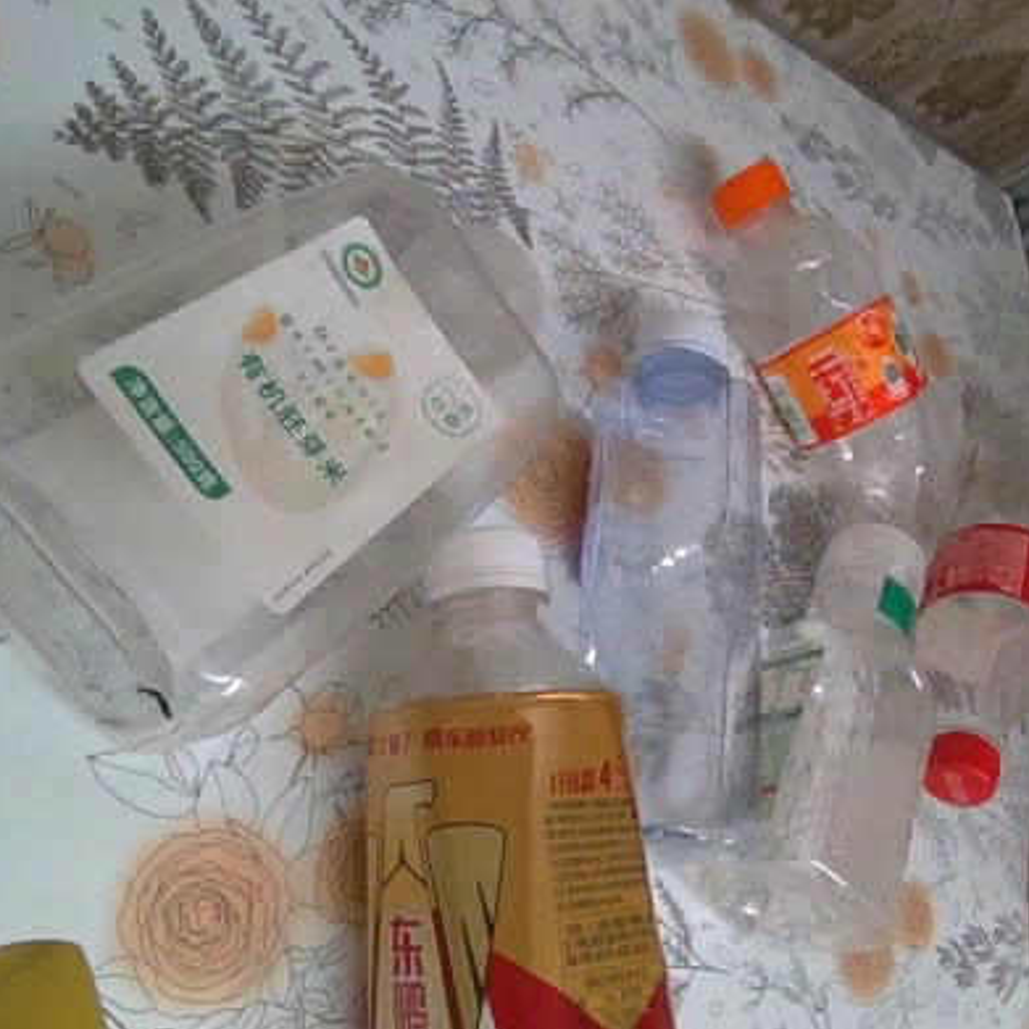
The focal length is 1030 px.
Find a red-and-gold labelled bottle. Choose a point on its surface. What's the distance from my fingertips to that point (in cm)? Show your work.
Where the fingertips would meet: pixel (607, 984), depth ≈ 9.4 cm
Red-and-gold labelled bottle: pixel (530, 1006), depth ≈ 21.1 cm
Forward = object depth − fingertip depth = 21.1 − 9.4 = 11.7 cm
Right of the fingertips ≈ -1.4 cm
Down from the fingertips ≈ 4.8 cm
Straight-line distance = √(forward² + right² + down²) = √(11.7² + (-1.4)² + 4.8²) = 12.7 cm
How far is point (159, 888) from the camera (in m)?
0.227
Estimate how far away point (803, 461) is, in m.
0.450
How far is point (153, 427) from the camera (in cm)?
19.5
